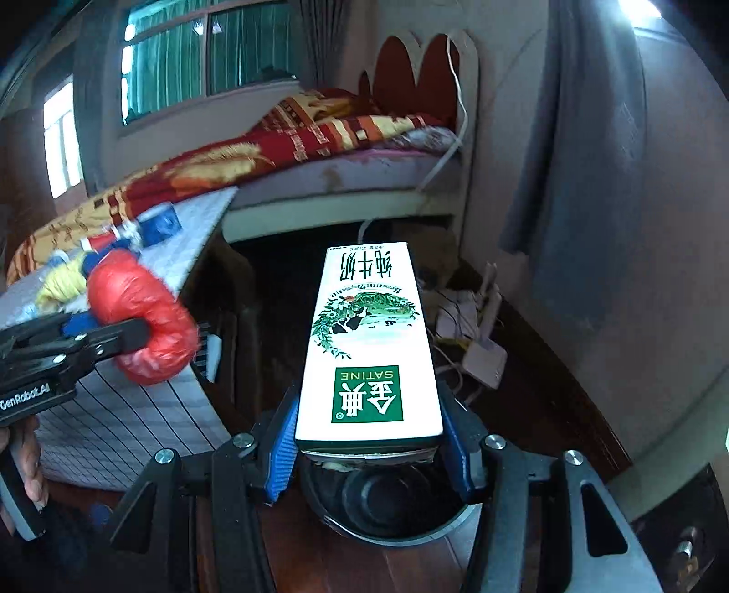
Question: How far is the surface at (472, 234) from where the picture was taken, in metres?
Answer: 0.926 metres

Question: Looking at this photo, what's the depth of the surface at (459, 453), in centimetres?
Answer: 7.2 centimetres

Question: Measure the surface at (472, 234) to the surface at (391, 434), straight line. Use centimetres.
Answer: 97.2 centimetres

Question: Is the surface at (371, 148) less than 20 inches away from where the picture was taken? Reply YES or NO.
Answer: NO

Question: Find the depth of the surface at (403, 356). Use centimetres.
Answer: 11.2 centimetres

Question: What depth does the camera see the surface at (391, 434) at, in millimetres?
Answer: 89 millimetres

